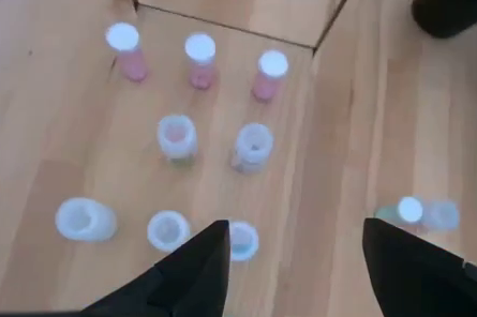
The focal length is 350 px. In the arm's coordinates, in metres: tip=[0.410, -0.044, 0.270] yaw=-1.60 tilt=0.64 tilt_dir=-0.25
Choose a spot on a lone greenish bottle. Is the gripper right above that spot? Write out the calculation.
Lone greenish bottle: pixel (412, 212)
Going straight down, the gripper lands at: (242, 261)
Offset right in the picture ≈ 0.179 m
Offset up in the picture ≈ 0.052 m
Picture right, in the arm's axes = (cos(yaw), sin(yaw)) = (cos(-1.60), sin(-1.60)) = (-0.029, -1.000)
Picture up, in the arm's axes = (-sin(yaw), cos(yaw)) = (1.000, -0.029)
Move = offset right × picture right + offset up × picture up = 0.179 × (-0.029, -1.000) + 0.052 × (1.000, -0.029) = (0.047, -0.181) m
New position = tip + move = (0.410, -0.044) + (0.047, -0.181) = (0.457, -0.225) m
Distance to move = √(0.047² + (-0.181)²) = 0.187 m
Lined up (within 0.02 m)? 0.187 ≥ 0.02, so no
